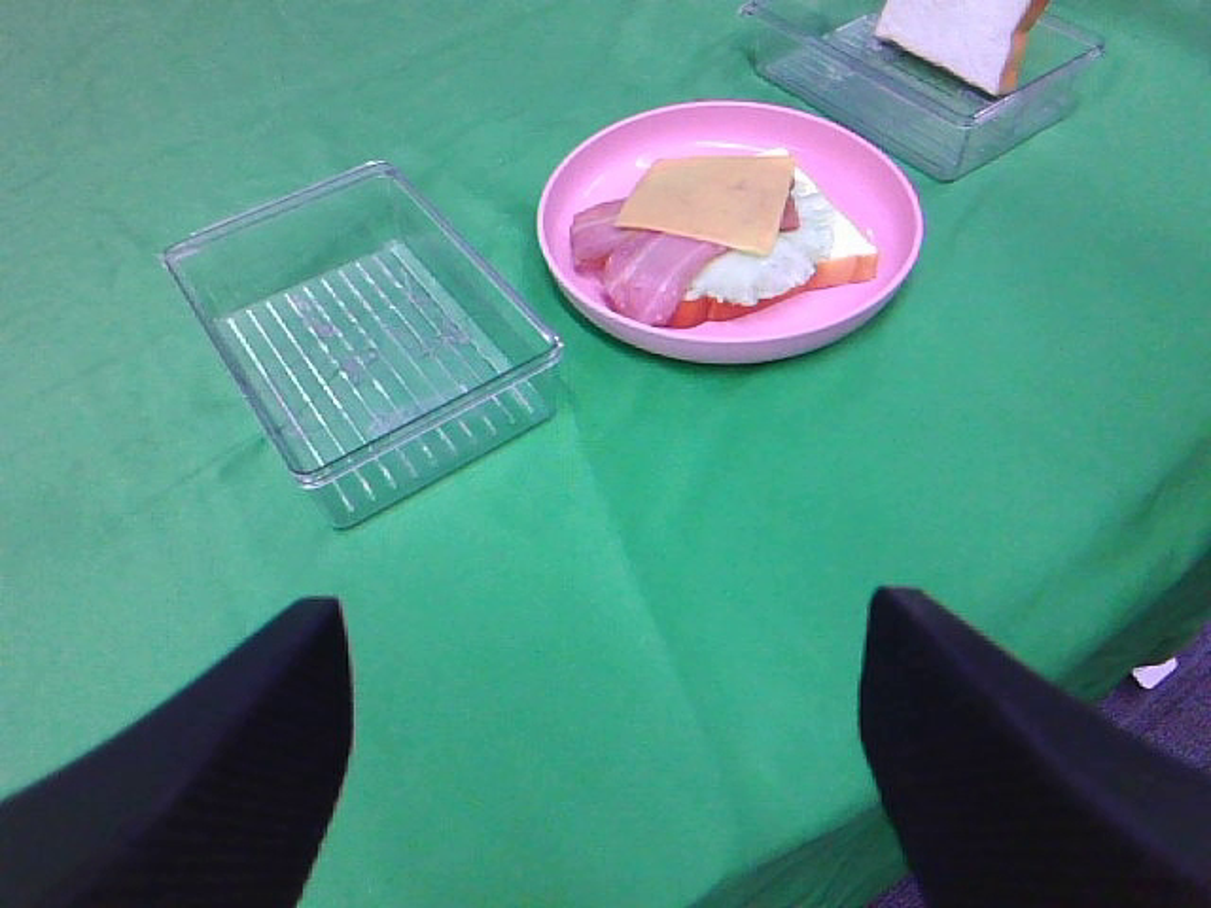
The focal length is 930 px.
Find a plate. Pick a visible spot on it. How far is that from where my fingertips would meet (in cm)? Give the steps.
Where the fingertips would meet: pixel (601, 658), depth ≈ 12.1 cm
Plate: pixel (602, 169), depth ≈ 56.9 cm
Ahead = object depth - fingertip depth = 56.9 - 12.1 = 44.8 cm
Right of the fingertips ≈ 0.0 cm
Down from the fingertips ≈ -18.0 cm
Distance = √(ahead² + right² + down²) = √(44.8² + 0.0² + (-18.0)²) = 48.3 cm
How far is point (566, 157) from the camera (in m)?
0.554
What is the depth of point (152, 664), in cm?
38.9
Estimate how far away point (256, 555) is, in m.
0.421
